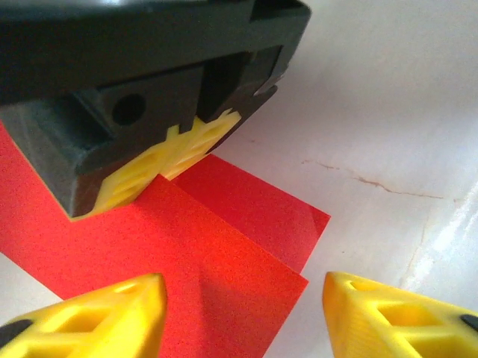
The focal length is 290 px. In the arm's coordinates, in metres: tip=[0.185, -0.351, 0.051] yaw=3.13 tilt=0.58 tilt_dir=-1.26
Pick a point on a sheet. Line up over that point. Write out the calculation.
Sheet: at (217, 261)
Going straight down, the gripper lands at: (245, 286)
Error right in the image ≈ -0.009 m
Error up in the image ≈ 0.008 m
Image right, in the arm's axes = (cos(yaw), sin(yaw)) = (cos(3.13), sin(3.13)) = (-1.000, 0.012)
Image up, in the arm's axes = (-sin(yaw), cos(yaw)) = (-0.012, -1.000)
Move = error right × image right + error up × image up = -0.009 × (-1.000, 0.012) + 0.008 × (-0.012, -1.000) = (0.009, -0.008) m
Goal = tip + move = (0.185, -0.351) + (0.009, -0.008) = (0.194, -0.359) m
Length of the move = √(0.009² + (-0.008)²) = 0.012 m
Lined up before moving (within 0.02 m)? 0.012 < 0.02, so yes
